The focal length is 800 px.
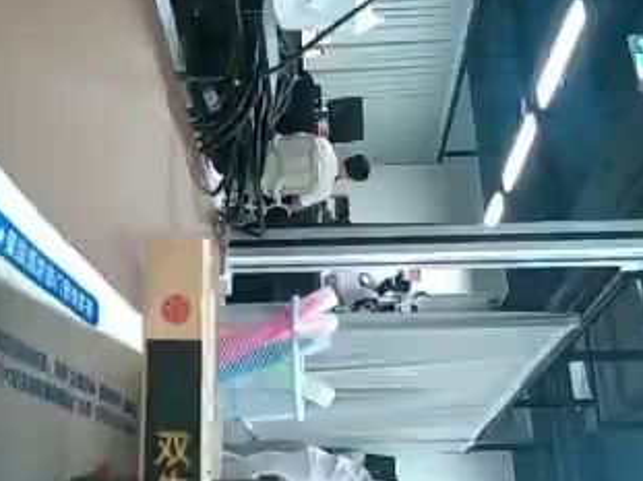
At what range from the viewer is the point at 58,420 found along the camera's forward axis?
7.98 inches

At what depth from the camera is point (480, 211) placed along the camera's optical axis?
5.822 meters

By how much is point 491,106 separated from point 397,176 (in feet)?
2.626

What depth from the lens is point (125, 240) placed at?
0.464m

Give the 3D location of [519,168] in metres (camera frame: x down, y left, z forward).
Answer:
(-0.488, -1.328, 5.649)

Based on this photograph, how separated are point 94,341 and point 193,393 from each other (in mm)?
113

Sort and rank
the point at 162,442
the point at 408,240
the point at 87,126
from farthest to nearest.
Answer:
the point at 408,240 → the point at 87,126 → the point at 162,442

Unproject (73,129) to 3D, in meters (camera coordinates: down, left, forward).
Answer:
(-0.053, 0.118, 0.371)

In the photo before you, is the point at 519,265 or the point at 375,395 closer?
the point at 519,265

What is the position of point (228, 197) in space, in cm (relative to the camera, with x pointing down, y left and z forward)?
(-4.9, 10.6, 89.9)

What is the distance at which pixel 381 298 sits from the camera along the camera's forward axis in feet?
20.650

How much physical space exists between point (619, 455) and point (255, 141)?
18.415 ft

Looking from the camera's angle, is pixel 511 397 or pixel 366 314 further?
pixel 511 397

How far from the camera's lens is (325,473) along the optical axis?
142.8 centimetres

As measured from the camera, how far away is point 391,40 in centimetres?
577.7

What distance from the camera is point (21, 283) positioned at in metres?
0.182

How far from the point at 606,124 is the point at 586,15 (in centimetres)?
72.8

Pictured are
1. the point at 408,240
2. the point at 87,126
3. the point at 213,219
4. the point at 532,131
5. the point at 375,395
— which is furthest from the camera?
the point at 375,395

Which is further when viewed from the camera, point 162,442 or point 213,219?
point 213,219

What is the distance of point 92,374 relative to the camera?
23.3 cm

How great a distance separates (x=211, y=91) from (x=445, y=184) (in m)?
5.281

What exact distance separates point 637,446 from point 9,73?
19.338ft

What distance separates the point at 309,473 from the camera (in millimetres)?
1405
